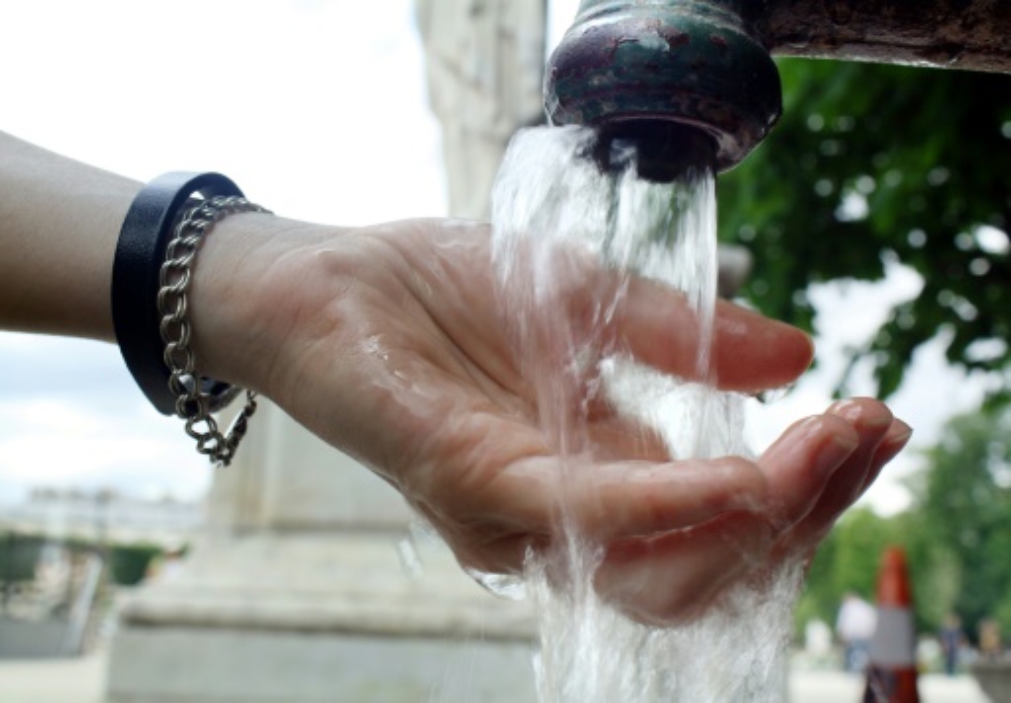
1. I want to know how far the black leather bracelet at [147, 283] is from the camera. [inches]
18.2 inches
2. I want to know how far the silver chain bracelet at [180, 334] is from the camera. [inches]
18.3 inches
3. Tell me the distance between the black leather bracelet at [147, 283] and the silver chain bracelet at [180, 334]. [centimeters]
1.5 centimeters
